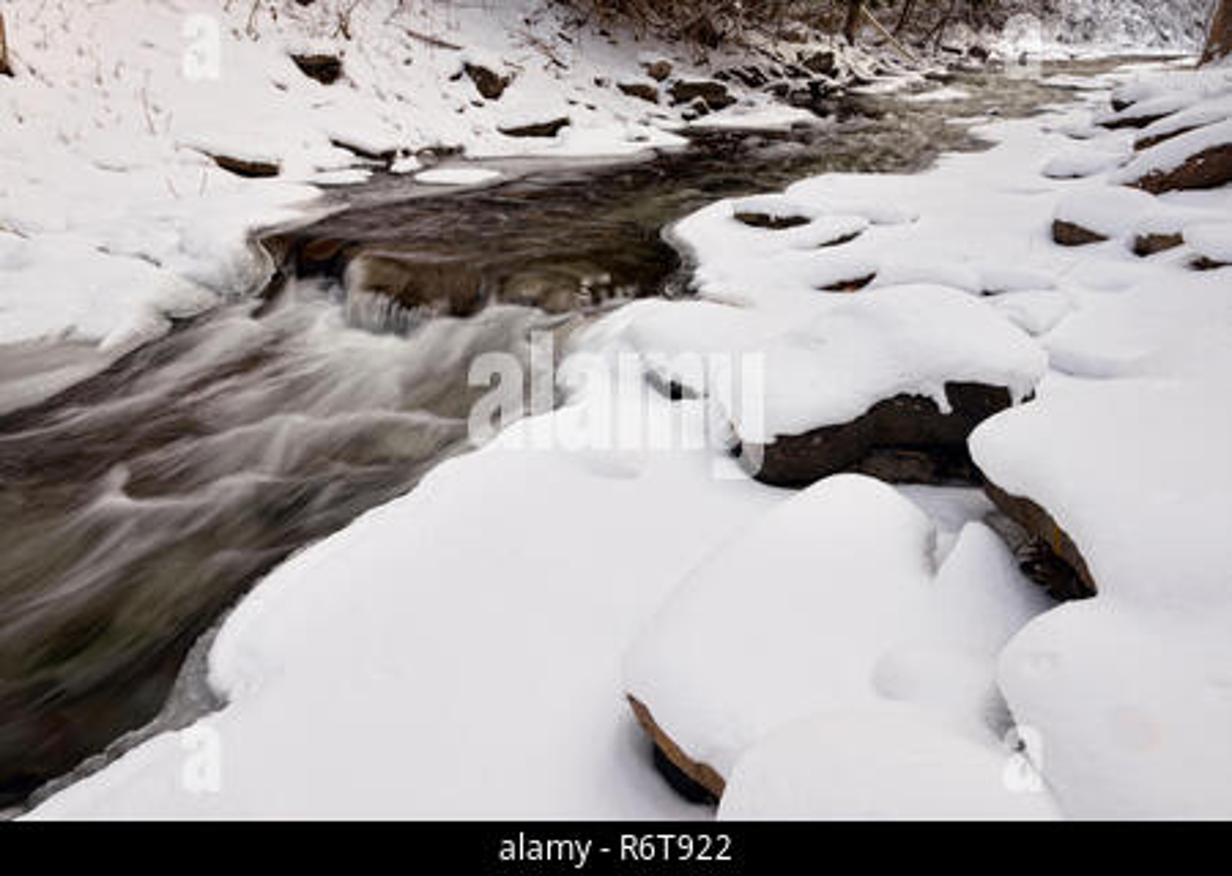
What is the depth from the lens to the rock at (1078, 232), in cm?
479.3
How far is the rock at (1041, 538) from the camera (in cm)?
179.4
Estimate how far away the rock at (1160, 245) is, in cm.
428.9
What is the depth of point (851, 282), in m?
4.562
